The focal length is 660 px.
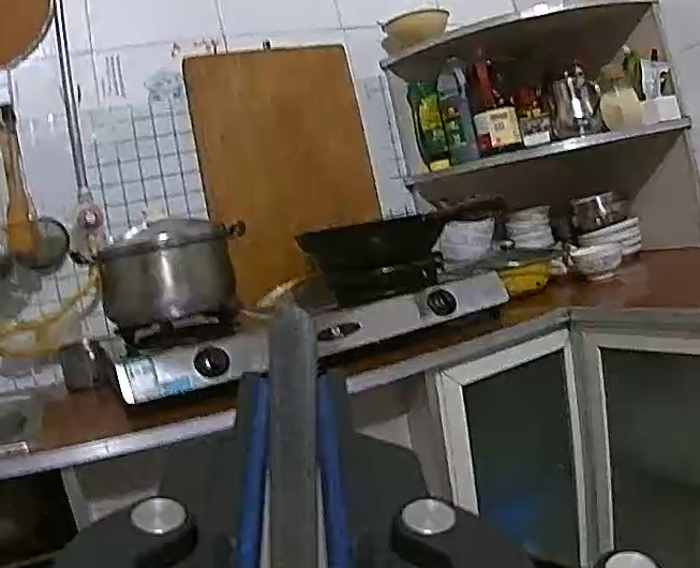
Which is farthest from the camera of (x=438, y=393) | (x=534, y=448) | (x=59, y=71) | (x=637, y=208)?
(x=637, y=208)

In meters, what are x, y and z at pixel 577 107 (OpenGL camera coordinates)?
(0.537, 0.399, -1.442)

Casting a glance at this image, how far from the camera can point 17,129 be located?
128.8 cm

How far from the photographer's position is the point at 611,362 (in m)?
1.128

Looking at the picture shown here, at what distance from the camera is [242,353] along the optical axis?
100.0cm

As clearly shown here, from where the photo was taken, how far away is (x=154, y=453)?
0.922 meters

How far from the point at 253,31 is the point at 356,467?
1597 millimetres

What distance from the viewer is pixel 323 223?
1578 millimetres

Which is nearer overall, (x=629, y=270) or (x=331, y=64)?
(x=629, y=270)

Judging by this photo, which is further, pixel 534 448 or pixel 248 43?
pixel 248 43

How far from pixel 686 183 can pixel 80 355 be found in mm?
1458

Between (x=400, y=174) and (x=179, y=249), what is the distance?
0.791 metres

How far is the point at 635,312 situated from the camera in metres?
1.036

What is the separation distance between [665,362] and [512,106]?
2.592ft

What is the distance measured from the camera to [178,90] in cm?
145.4

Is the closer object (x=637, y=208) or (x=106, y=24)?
(x=106, y=24)

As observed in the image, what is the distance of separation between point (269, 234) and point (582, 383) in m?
0.774

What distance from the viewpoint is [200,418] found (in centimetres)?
89.2

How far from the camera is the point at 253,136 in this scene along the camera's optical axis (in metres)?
1.511

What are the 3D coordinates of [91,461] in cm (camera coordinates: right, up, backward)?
(-35.4, -25.5, -85.1)

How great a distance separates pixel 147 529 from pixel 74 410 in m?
1.082

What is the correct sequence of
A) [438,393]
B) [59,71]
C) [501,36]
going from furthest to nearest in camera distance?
[501,36]
[59,71]
[438,393]

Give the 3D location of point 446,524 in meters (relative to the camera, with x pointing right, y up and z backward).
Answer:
(0.013, -0.031, -0.082)
